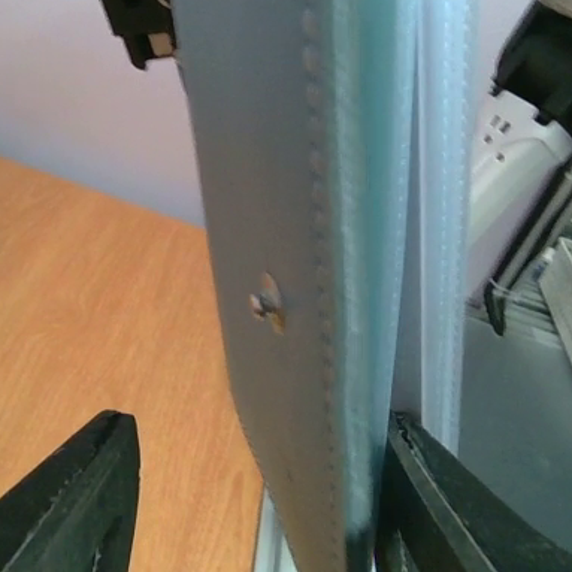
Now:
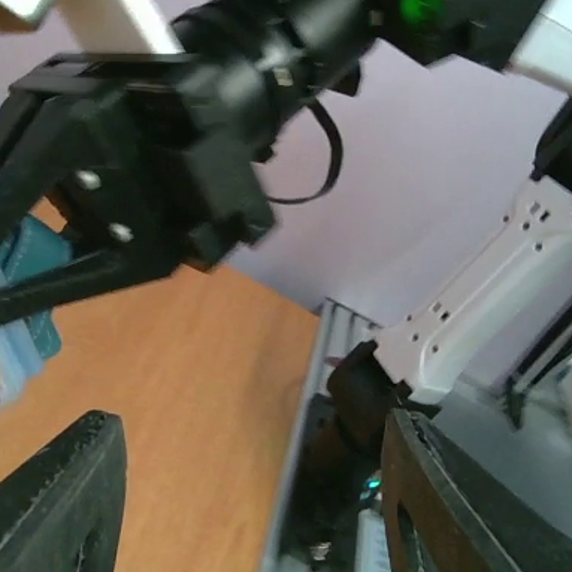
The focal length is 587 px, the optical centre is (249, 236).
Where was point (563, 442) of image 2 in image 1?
[549, 336]
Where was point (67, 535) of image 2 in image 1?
on the gripper
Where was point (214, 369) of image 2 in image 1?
[191, 330]
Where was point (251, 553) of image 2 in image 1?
[253, 500]
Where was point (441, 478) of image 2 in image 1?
on the gripper
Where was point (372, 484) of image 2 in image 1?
on the gripper
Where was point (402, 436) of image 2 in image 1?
on the gripper
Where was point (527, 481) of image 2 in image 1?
[517, 380]
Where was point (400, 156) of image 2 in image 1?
hidden
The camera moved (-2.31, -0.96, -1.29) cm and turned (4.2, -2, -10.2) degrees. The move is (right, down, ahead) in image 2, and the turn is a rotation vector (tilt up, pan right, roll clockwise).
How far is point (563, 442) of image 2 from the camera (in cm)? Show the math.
In image 1: (549, 336)
Lens distortion: small
Without the rotation = (549, 336) rotated by (-4.2, 2, 10.2) degrees = (554, 439)
Disparity in x = 554 - 563 = -9 px, too small to triangulate
Estimated depth ~ 80.0 cm
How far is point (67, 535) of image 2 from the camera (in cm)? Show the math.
In image 1: it moves with the camera, so can't triangulate
Estimated depth ~ 5.9 cm
